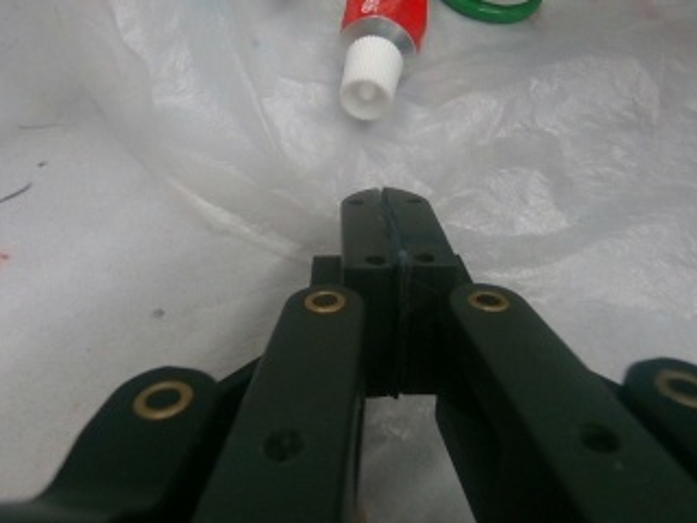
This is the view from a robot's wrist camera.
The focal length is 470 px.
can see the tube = Yes.
